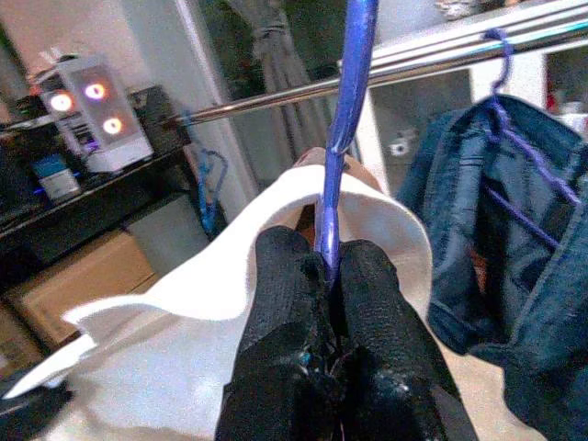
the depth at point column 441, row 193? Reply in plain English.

About 41 cm.

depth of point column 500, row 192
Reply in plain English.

It's 41 cm away.

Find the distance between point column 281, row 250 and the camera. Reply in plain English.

About 9 cm from the camera.

